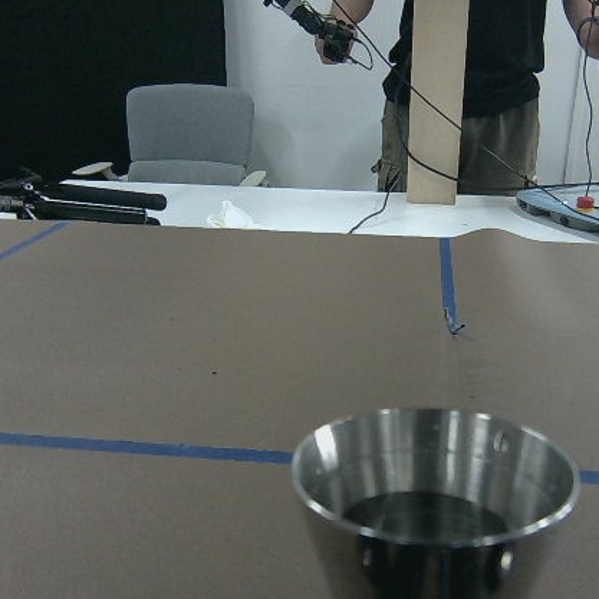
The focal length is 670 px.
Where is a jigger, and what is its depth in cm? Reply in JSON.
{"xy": [434, 506], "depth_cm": 22.3}
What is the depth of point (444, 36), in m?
1.15
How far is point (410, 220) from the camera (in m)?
1.16
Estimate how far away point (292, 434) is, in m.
0.35
